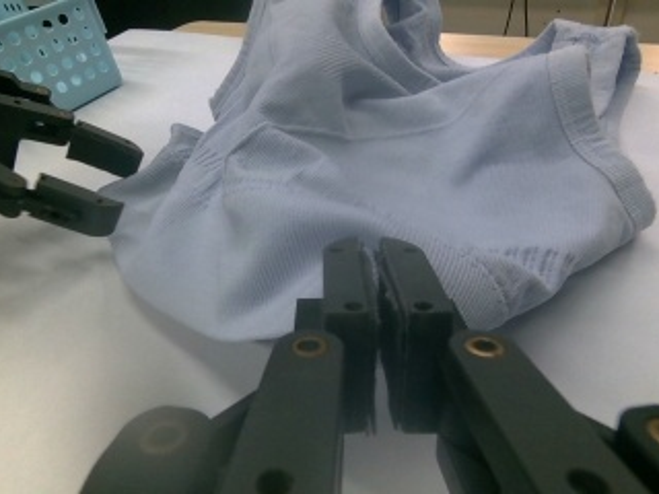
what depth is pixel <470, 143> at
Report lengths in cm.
19
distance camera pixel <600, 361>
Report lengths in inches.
6
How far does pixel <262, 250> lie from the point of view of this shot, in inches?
6
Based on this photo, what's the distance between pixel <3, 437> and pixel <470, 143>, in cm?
22
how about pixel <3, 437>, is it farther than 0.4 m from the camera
Nope
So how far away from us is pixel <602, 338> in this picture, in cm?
16
